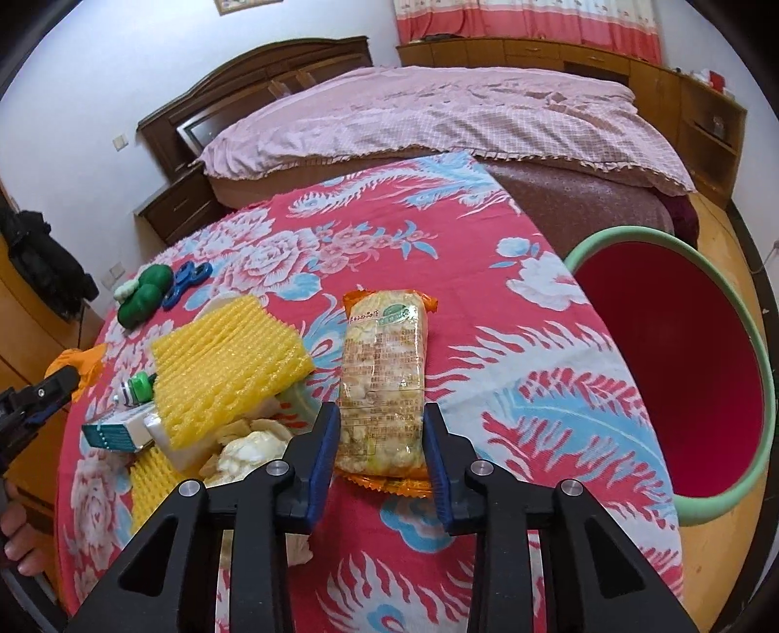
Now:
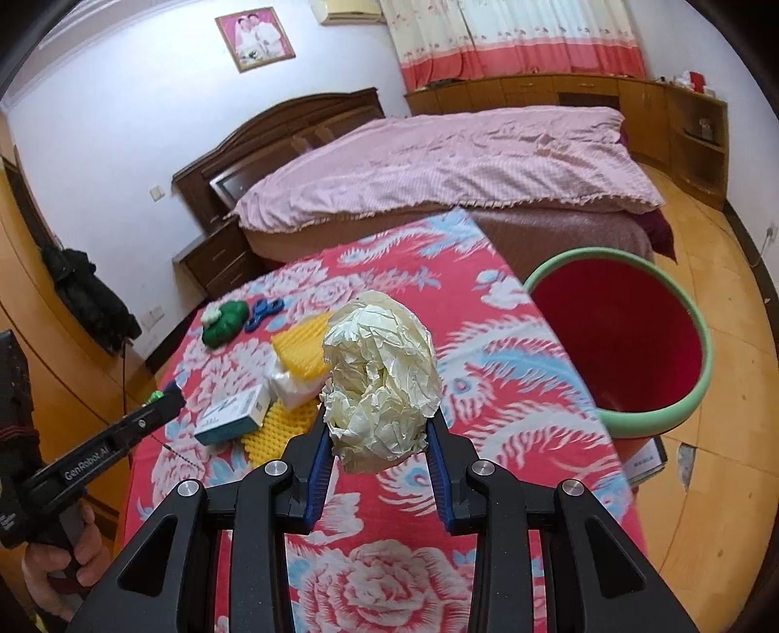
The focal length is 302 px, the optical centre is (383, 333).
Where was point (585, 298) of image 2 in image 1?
[627, 292]
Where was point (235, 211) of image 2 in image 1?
[201, 157]
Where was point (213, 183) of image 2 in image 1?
[180, 129]
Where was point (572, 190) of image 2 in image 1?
[595, 153]
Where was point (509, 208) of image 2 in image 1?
[515, 162]
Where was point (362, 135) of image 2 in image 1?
[346, 81]
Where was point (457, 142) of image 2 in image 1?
[452, 91]
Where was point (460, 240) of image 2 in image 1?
[466, 188]
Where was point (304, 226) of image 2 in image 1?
[270, 171]
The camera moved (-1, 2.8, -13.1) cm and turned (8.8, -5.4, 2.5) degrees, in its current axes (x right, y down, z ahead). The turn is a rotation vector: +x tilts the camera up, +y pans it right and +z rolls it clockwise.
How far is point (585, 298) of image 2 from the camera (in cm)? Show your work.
Same point in image 1: (627, 292)
Lens distortion: too large to triangulate
Depth by eye ~ 33.6 cm
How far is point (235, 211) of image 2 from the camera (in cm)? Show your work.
Same point in image 1: (201, 157)
Lens distortion: too large to triangulate
Depth by eye ~ 158.7 cm
